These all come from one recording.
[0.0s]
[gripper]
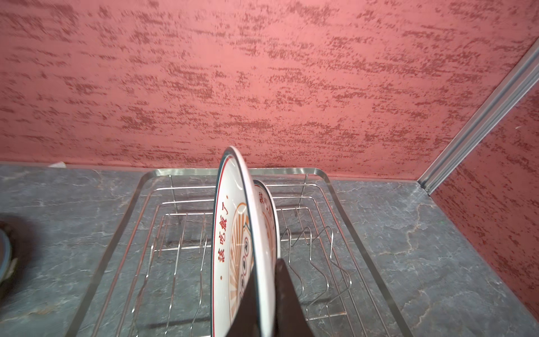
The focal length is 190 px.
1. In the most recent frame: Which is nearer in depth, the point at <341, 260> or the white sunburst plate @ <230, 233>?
white sunburst plate @ <230, 233>
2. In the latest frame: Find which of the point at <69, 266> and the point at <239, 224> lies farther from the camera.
point at <69, 266>
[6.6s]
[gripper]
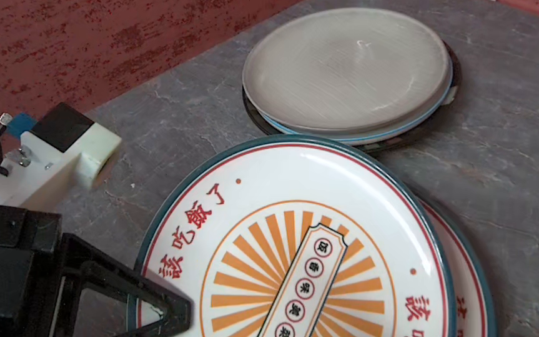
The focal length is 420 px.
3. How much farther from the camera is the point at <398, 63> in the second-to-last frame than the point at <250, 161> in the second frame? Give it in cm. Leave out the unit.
5.9
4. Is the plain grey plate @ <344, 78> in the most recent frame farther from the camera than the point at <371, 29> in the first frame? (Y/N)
Y
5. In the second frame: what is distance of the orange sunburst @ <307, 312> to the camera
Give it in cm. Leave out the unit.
26.4
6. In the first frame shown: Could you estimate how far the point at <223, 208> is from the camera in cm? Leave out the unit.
19.2
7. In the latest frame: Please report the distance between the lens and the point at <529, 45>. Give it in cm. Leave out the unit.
45.1
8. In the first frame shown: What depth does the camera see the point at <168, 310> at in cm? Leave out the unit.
26.5
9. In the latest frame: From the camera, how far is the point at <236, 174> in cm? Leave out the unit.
29.7
